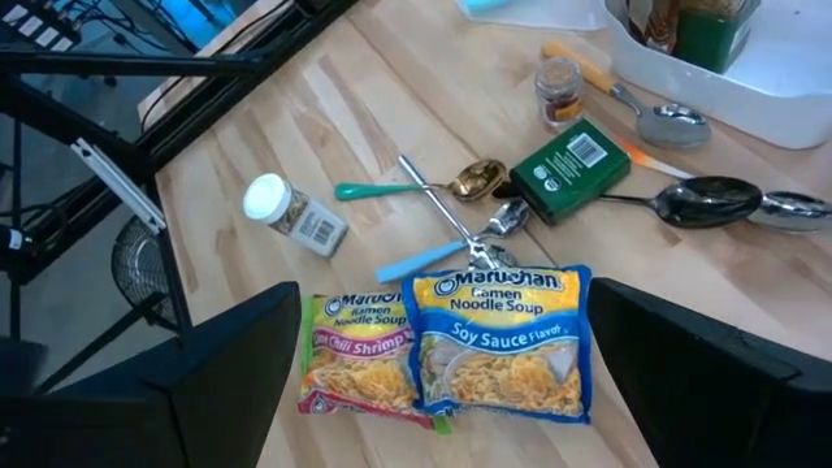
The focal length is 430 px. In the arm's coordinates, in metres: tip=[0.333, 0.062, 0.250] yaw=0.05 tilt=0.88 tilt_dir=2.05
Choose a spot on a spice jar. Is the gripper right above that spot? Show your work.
Spice jar: at (293, 213)
Going straight down, the gripper lands at: (573, 377)
Offset right in the image ≈ -0.214 m
Offset up in the image ≈ 0.143 m
Image right, in the arm's axes = (cos(yaw), sin(yaw)) = (cos(0.05), sin(0.05)) = (0.999, 0.050)
Image up, in the arm's axes = (-sin(yaw), cos(yaw)) = (-0.050, 0.999)
Move = offset right * image right + offset up * image up = -0.214 * (0.999, 0.050) + 0.143 * (-0.050, 0.999) = (-0.221, 0.132) m
Target = tip + move = (0.333, 0.062) + (-0.221, 0.132) = (0.112, 0.194) m
Length of the move = sqrt((-0.221)^2 + 0.132^2) = 0.257 m
Lined up (within 0.02 m)? 0.257 >= 0.02, so no
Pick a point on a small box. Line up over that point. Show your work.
Small box: at (573, 165)
Going straight down, the gripper lands at: (573, 377)
Offset right in the image ≈ 0.023 m
Offset up in the image ≈ 0.167 m
Image right, in the arm's axes = (cos(yaw), sin(yaw)) = (cos(0.05), sin(0.05)) = (0.999, 0.050)
Image up, in the arm's axes = (-sin(yaw), cos(yaw)) = (-0.050, 0.999)
Move = offset right * image right + offset up * image up = 0.023 * (0.999, 0.050) + 0.167 * (-0.050, 0.999) = (0.015, 0.168) m
Target = tip + move = (0.333, 0.062) + (0.015, 0.168) = (0.348, 0.230) m
Length of the move = sqrt(0.015^2 + 0.168^2) = 0.169 m
Lined up already (within 0.02 m)? 0.169 >= 0.02, so no
